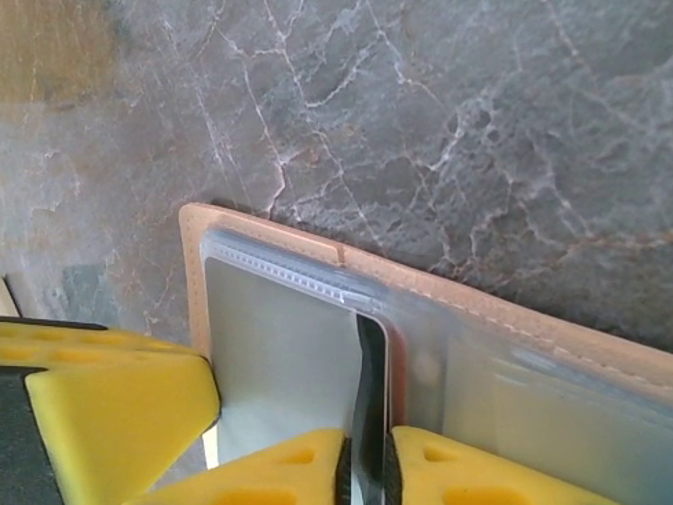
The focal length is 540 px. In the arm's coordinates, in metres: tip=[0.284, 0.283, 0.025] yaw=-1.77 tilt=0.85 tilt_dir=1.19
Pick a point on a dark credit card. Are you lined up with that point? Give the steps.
Dark credit card: at (370, 363)
Spot straight below the gripper: (372, 449)
Gap right in the image ≈ -0.002 m
Gap up in the image ≈ 0.016 m
Image right, in the arm's axes = (cos(yaw), sin(yaw)) = (cos(-1.77), sin(-1.77)) = (-0.198, -0.980)
Image up, in the arm's axes = (-sin(yaw), cos(yaw)) = (0.980, -0.198)
Move = gap right · image right + gap up · image up = -0.002 · (-0.198, -0.980) + 0.016 · (0.980, -0.198) = (0.016, -0.001) m
New position = tip + move = (0.284, 0.283) + (0.016, -0.001) = (0.300, 0.282) m
Length of the move = √(0.016² + (-0.001)²) = 0.016 m
Lined up (within 0.02 m)? 0.016 < 0.02, so yes
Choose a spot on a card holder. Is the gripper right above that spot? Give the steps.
Card holder: at (582, 343)
Spot straight below the gripper: (372, 449)
Gap right in the image ≈ 0.031 m
Gap up in the image ≈ 0.031 m
Image right, in the arm's axes = (cos(yaw), sin(yaw)) = (cos(-1.77), sin(-1.77)) = (-0.198, -0.980)
Image up, in the arm's axes = (-sin(yaw), cos(yaw)) = (0.980, -0.198)
Move = gap right · image right + gap up · image up = 0.031 · (-0.198, -0.980) + 0.031 · (0.980, -0.198) = (0.024, -0.037) m
New position = tip + move = (0.284, 0.283) + (0.024, -0.037) = (0.308, 0.246) m
Length of the move = √(0.024² + (-0.037)²) = 0.044 m
Lined up (within 0.02 m)? 0.044 ≥ 0.02, so no
